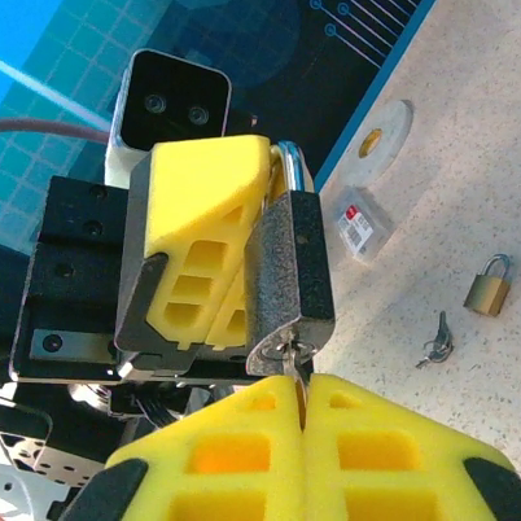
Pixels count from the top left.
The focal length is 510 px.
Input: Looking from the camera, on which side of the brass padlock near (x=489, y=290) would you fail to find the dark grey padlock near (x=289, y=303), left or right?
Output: Right
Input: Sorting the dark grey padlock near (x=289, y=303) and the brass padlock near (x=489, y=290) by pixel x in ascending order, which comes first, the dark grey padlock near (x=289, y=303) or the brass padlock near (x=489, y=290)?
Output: The dark grey padlock
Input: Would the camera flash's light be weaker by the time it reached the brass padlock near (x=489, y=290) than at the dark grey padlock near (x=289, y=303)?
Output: Yes
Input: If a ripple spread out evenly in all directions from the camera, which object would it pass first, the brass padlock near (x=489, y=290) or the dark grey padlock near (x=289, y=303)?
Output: The dark grey padlock
